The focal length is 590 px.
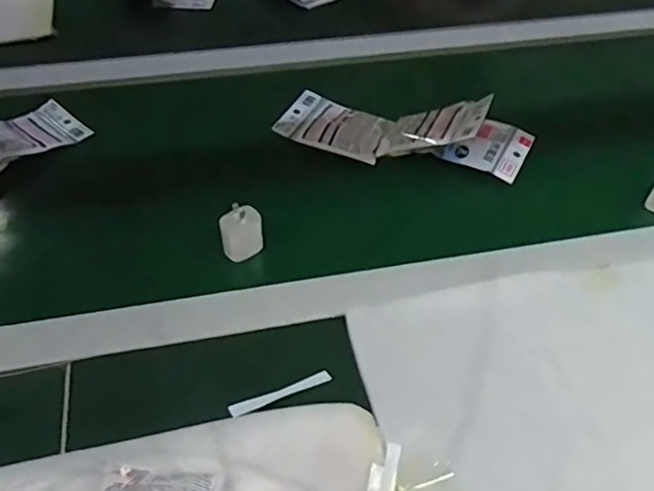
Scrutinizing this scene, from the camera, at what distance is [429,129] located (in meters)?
0.714

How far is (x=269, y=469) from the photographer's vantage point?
45.1cm

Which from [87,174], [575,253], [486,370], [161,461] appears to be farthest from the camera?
[87,174]

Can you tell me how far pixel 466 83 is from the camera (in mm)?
1071

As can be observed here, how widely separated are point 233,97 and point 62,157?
22.2cm

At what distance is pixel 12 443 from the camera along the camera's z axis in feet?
1.654

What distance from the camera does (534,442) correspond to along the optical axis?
1.566 ft

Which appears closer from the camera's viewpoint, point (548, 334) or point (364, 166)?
point (548, 334)

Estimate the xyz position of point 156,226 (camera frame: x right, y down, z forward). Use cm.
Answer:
(-22.4, -2.5, 78.1)

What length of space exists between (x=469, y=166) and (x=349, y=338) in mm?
286

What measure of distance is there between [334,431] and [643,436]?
0.244 meters

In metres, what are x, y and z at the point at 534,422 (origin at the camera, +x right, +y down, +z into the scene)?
(0.172, 0.146, 0.488)

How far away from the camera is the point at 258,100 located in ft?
2.587

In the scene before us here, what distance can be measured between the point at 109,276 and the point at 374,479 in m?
0.478

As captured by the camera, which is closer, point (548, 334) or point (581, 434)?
point (581, 434)

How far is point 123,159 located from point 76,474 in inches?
15.78

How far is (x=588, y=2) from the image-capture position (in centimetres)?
105.7

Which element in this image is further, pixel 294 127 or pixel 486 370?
pixel 294 127

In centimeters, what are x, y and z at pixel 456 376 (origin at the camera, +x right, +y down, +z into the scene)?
(11.5, 11.6, 52.4)

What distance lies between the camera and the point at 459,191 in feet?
2.325

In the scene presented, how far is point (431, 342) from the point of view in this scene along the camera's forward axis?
1.802 feet

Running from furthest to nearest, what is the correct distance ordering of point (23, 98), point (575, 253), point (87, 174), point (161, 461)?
point (23, 98) → point (87, 174) → point (575, 253) → point (161, 461)

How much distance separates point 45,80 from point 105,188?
9.44 inches
